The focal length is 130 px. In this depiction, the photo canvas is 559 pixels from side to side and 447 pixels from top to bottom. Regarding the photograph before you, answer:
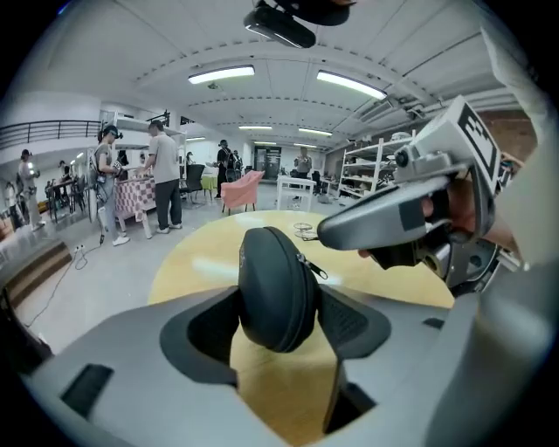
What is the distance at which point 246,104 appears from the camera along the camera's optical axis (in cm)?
301.9

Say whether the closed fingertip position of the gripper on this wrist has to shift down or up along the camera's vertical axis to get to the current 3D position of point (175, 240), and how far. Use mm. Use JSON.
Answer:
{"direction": "down", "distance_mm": 186}

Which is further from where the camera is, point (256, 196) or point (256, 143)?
point (256, 143)

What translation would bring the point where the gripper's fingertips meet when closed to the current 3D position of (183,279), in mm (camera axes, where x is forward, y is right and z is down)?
(47, -143, 29)

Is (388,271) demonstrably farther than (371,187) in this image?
No

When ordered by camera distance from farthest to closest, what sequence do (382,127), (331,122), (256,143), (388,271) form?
(256,143) > (331,122) > (382,127) > (388,271)

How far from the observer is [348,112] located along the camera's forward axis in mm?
2744

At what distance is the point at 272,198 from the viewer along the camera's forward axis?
4.327 metres

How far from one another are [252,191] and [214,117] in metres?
4.189

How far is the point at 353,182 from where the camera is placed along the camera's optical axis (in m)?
4.237

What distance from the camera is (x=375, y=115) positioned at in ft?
7.186

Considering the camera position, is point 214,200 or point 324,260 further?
point 214,200

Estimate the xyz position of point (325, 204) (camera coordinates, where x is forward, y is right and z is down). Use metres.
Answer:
(4.346, 1.597, -0.603)

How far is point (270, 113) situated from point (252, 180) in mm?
3288

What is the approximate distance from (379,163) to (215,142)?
19.972ft

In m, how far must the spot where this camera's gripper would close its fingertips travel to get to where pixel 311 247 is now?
0.185

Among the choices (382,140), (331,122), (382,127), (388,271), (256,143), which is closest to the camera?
(388,271)

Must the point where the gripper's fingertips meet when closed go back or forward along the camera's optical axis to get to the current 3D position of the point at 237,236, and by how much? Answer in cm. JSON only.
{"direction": "forward", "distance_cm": 18.5}

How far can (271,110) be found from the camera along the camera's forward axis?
343.7 cm

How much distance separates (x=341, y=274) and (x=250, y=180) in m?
2.401

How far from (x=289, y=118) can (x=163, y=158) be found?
4313 mm

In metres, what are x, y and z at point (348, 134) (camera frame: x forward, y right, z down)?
(4.456, 2.837, -3.578)

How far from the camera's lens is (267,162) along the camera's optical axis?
549.3 cm

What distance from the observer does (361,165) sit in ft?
10.649

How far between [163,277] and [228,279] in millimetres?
99

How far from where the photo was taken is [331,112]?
9.272ft

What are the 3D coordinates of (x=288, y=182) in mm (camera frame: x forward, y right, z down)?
(2002, 158, -629)
